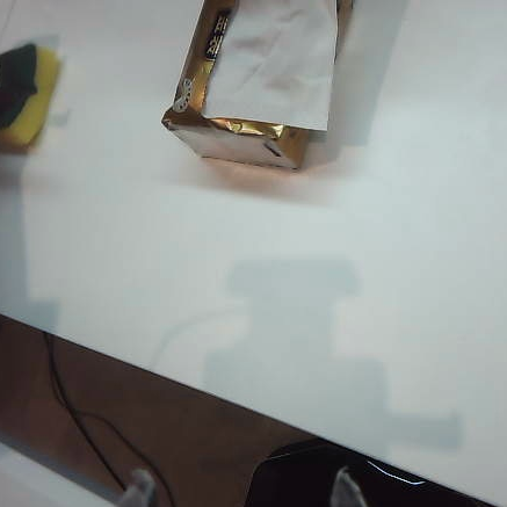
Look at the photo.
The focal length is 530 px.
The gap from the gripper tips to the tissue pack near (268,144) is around 29.4 centimetres.
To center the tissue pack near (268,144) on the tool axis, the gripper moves 1.6 centimetres to the left and 3.0 centimetres down.
